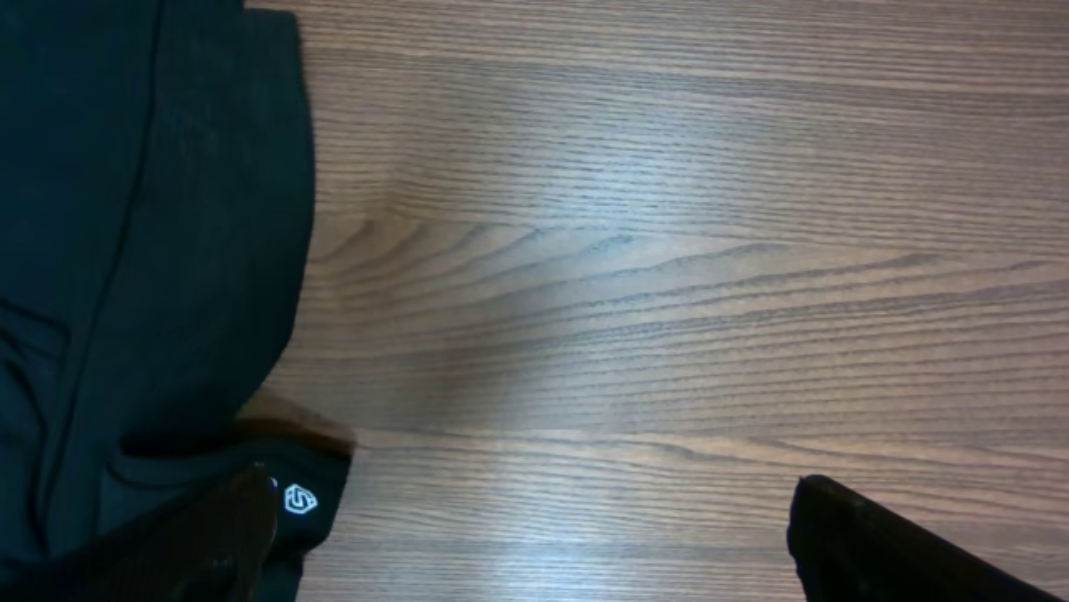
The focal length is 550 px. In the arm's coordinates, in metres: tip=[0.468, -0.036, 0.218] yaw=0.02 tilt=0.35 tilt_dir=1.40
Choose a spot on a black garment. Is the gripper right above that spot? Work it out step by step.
Black garment: at (157, 176)
Going straight down, the gripper lands at: (507, 317)
Gap right in the picture ~ -0.187 m
Gap up in the picture ~ 0.076 m
Picture right, in the arm's axes = (cos(yaw), sin(yaw)) = (cos(0.02), sin(0.02)) = (1.000, 0.020)
Picture up, in the arm's axes = (-sin(yaw), cos(yaw)) = (-0.020, 1.000)
Move = gap right * picture right + gap up * picture up = -0.187 * (1.000, 0.020) + 0.076 * (-0.020, 1.000) = (-0.189, 0.072) m
Goal = tip + move = (0.468, -0.036) + (-0.189, 0.072) = (0.279, 0.036) m
Length of the move = sqrt((-0.189)**2 + 0.072**2) = 0.202 m
Lined up (within 0.02 m)? 0.202 >= 0.02, so no
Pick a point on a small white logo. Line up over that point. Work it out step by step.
Small white logo: at (303, 502)
Going straight down, the gripper lands at: (507, 317)
Gap right in the picture ~ -0.117 m
Gap up in the picture ~ -0.107 m
Picture right, in the arm's axes = (cos(yaw), sin(yaw)) = (cos(0.02), sin(0.02)) = (1.000, 0.020)
Picture up, in the arm's axes = (-sin(yaw), cos(yaw)) = (-0.020, 1.000)
Move = gap right * picture right + gap up * picture up = -0.117 * (1.000, 0.020) + (-0.107) * (-0.020, 1.000) = (-0.115, -0.109) m
Goal = tip + move = (0.468, -0.036) + (-0.115, -0.109) = (0.353, -0.145) m
Length of the move = sqrt((-0.115)**2 + (-0.109)**2) = 0.158 m
Already lined up (within 0.02 m)? 0.158 >= 0.02, so no
